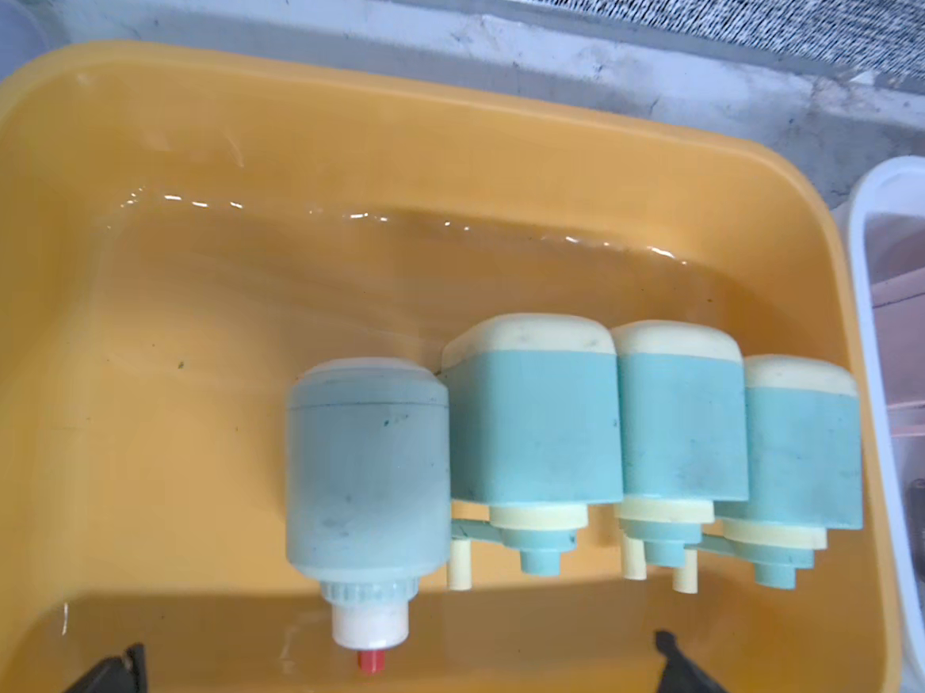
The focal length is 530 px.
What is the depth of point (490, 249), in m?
0.272
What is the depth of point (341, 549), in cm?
15.2
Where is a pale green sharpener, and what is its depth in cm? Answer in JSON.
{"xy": [365, 473], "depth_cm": 15.4}
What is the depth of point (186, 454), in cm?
22.9
